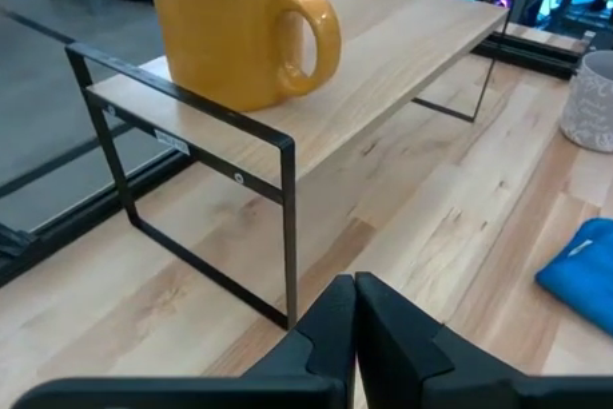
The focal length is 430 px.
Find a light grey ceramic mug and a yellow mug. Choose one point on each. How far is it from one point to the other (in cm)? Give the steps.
Light grey ceramic mug: pixel (602, 123), depth: about 51.4 cm
Yellow mug: pixel (231, 30), depth: about 26.3 cm
Offset across the image: about 39.8 cm
Depth offset = 51.4 - 26.3 = 25.1 cm
Straight-line distance = sqrt(offset across the image^2 + depth offset^2) = sqrt(39.8^2 + 25.1^2) = 47.1 cm
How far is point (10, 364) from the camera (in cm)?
32.6
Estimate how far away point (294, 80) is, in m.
0.294
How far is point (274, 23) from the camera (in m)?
0.269
